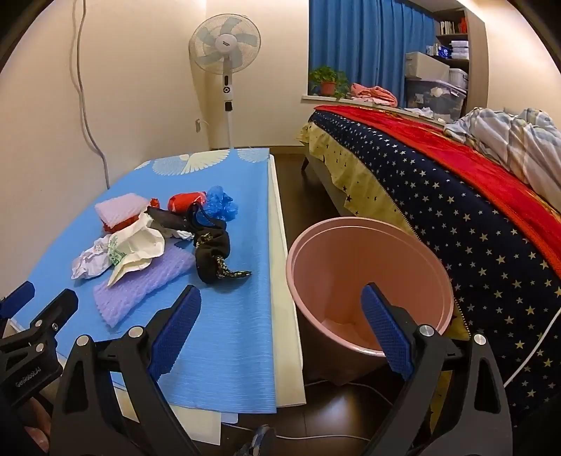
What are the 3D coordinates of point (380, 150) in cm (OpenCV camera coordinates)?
(23.1, -18.4, 43.1)

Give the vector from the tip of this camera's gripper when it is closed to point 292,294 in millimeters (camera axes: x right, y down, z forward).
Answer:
(13, 34, 104)

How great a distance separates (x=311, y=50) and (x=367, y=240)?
7.357 feet

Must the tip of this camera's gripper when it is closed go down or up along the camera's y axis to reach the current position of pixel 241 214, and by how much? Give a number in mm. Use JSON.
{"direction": "up", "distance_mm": 64}

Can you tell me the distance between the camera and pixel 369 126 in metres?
0.522

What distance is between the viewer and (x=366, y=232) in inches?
14.39

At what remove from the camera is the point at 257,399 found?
13.3 centimetres

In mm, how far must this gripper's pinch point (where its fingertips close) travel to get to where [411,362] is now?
88

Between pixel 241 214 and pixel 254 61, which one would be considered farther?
pixel 254 61

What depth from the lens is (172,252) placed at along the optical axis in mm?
262

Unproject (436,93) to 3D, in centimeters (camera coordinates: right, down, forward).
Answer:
(157.9, -138.4, 140.7)

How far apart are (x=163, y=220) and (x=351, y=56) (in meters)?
2.497

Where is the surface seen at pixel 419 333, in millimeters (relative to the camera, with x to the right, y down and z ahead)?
(54, 39, 63)

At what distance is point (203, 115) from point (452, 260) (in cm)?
166.4

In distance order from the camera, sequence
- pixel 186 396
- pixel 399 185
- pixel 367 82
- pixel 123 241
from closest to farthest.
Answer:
pixel 186 396 < pixel 123 241 < pixel 399 185 < pixel 367 82

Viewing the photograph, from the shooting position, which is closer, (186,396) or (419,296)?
(186,396)

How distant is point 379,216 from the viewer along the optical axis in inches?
17.77

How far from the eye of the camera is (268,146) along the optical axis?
1.661 m

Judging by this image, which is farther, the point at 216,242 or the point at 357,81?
the point at 357,81

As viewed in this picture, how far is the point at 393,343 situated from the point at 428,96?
2552mm

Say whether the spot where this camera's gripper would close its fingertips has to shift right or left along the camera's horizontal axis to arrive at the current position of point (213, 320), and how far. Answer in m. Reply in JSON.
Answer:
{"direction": "left", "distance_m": 0.070}

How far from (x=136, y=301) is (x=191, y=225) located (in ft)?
0.461

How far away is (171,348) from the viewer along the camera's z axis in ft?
0.229

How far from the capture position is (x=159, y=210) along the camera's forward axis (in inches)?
11.42

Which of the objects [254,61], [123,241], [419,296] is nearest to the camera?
[123,241]

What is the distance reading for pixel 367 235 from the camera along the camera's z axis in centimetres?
36.7

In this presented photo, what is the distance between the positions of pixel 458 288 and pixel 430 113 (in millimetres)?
2234
